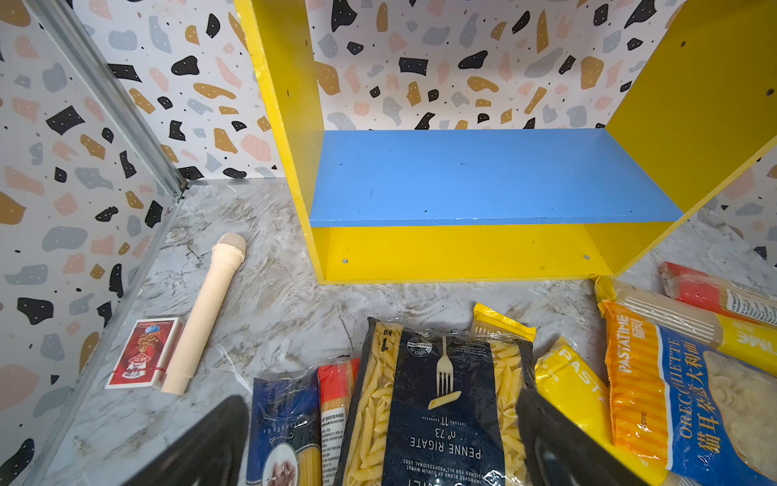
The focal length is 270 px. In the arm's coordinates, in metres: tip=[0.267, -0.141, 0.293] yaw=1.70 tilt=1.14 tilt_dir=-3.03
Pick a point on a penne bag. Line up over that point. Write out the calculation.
Penne bag: pixel (433, 419)
Spot straight below the gripper: (374, 463)
Offset right in the picture ≈ 0.059 m
Offset up in the picture ≈ 0.033 m
Picture right, in the arm's axes = (cos(yaw), sin(yaw)) = (cos(1.70), sin(1.70)) = (-0.129, 0.992)
Picture up, in the arm's axes = (-sin(yaw), cos(yaw)) = (-0.992, -0.129)
Move = offset right · picture right + offset up · picture up = 0.059 · (-0.129, 0.992) + 0.033 · (-0.992, -0.129) = (-0.040, 0.054) m
Target = tip + move = (0.267, -0.141) + (-0.040, 0.054) = (0.227, -0.087) m
Distance to move = √((-0.040)² + 0.054²) = 0.067 m
Already lined up (within 0.02 m)? 0.067 ≥ 0.02, so no
